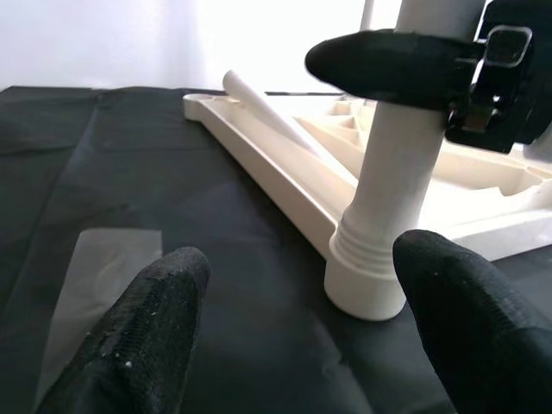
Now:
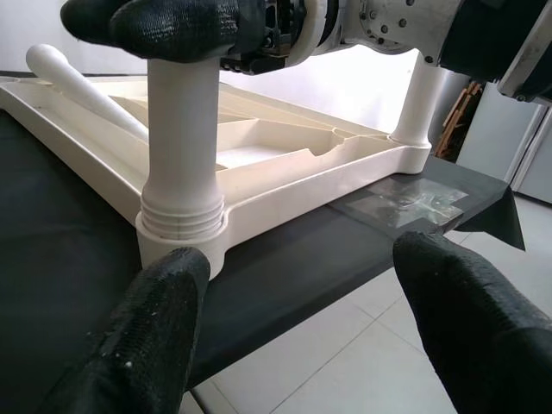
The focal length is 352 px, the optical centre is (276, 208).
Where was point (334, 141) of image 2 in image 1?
[527, 181]
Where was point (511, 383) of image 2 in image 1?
on the gripper
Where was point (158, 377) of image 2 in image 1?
on the gripper
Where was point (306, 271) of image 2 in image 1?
hidden
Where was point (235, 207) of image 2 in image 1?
hidden
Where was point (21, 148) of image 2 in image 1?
[216, 159]
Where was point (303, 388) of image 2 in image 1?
out of view
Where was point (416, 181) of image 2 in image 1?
out of view
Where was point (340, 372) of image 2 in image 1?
out of view
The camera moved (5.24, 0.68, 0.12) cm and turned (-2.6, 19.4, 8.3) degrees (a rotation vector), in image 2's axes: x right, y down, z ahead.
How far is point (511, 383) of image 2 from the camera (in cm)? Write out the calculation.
Match in image 1: it moves with the camera, so can't triangulate
Depth ~ 5.8 cm
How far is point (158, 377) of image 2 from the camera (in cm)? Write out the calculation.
Match in image 1: it moves with the camera, so can't triangulate
Depth ~ 6.4 cm
